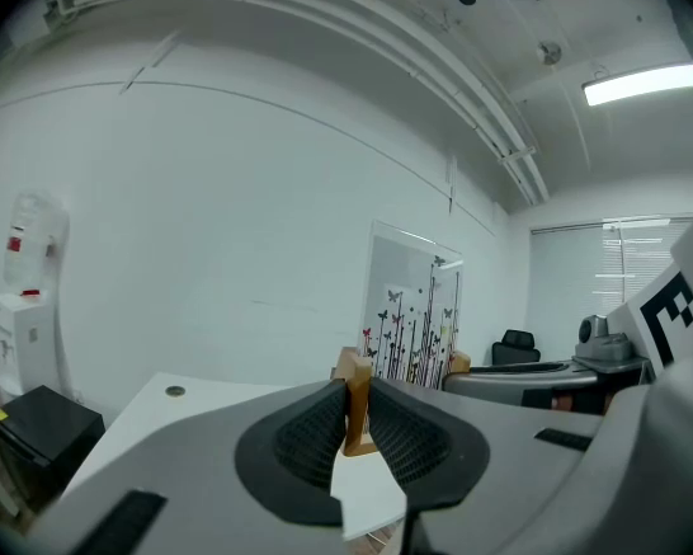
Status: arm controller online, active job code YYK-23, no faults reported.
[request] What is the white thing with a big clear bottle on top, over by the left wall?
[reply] A water dispenser
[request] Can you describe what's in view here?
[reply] This is a wide-angle view of a white-walled room with pipes along the ceiling and a bright light. In the foreground, black gripper fingers are over a white table, by a clear panel decorated with butterflies and standing in wooden supports. A water dispenser is on the left, with a black chair and window blinds in the background on the right.
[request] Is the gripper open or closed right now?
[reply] Closed, or nearly so
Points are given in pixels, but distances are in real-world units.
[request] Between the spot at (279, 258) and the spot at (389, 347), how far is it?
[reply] Roughly 34.3 in
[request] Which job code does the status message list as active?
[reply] The active job code is YYK-23.
